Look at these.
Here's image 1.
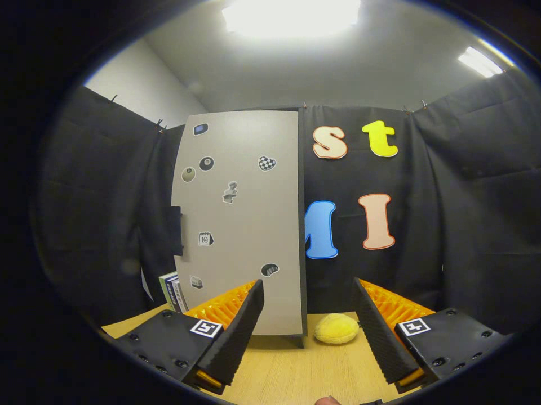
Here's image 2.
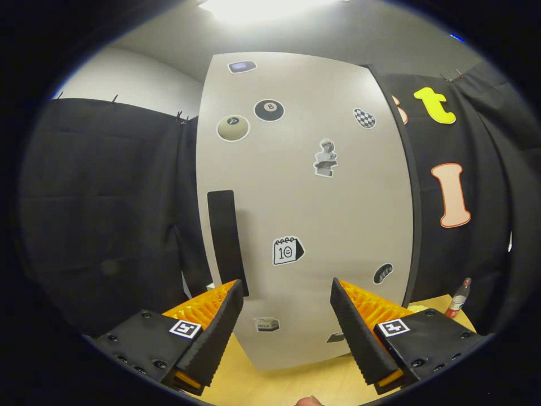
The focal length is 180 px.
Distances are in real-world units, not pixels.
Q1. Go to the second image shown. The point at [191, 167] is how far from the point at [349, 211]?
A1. Straight line: 106.6 centimetres.

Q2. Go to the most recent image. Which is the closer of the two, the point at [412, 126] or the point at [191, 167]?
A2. The point at [412, 126].

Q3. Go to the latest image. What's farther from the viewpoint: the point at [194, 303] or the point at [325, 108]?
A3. That's the point at [325, 108].

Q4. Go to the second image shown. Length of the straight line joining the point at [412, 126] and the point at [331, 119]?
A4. It's about 67.4 centimetres.

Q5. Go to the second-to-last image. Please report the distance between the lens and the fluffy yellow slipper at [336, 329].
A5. The depth is 42.1 centimetres.

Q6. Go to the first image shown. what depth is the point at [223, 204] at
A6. It's about 44.8 centimetres away.

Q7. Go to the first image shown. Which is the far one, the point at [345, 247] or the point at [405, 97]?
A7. The point at [405, 97] is farther.

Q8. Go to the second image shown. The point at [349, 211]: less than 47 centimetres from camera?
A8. Yes.

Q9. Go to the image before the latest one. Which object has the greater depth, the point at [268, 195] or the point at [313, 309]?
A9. I think the point at [313, 309].

